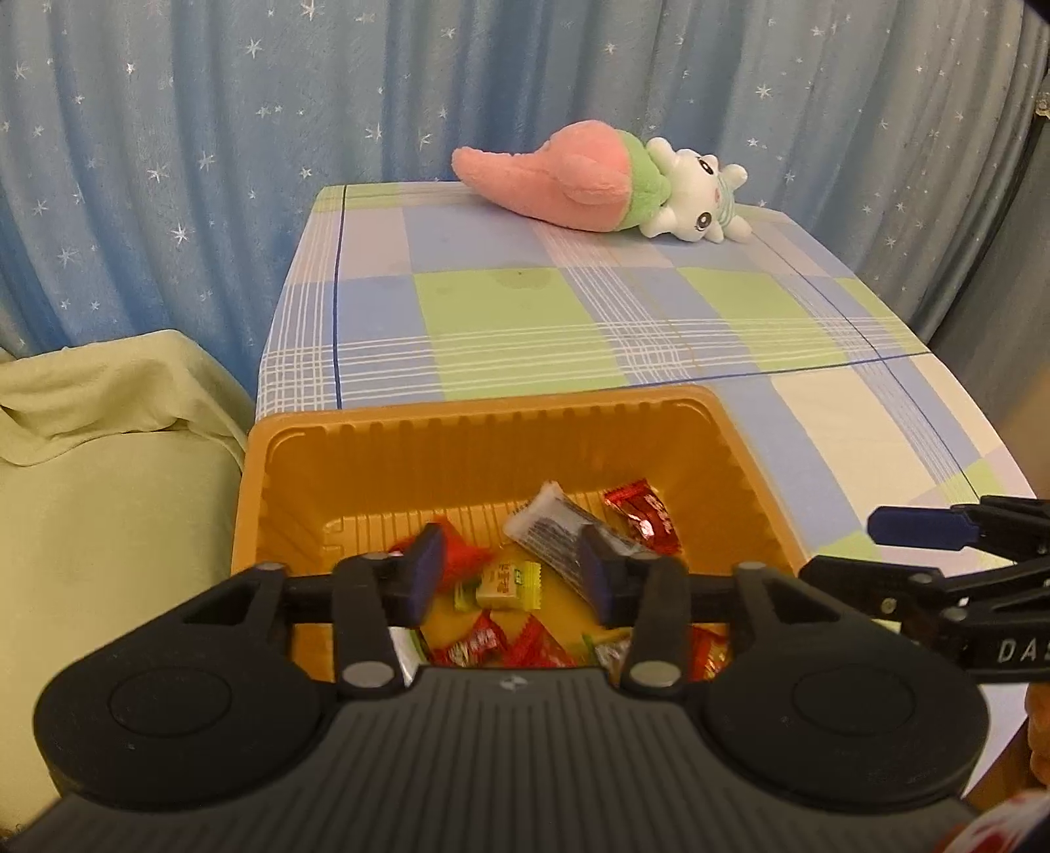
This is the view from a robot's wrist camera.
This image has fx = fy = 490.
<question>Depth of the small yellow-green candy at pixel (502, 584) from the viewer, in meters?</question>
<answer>0.246</answer>
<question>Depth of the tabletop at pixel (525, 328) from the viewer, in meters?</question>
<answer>0.415</answer>
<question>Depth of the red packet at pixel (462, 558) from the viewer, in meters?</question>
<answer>0.239</answer>
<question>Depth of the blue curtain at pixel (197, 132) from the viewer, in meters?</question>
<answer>0.512</answer>
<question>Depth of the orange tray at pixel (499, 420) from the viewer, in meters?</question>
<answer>0.261</answer>
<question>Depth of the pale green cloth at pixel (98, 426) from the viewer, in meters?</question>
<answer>0.639</answer>
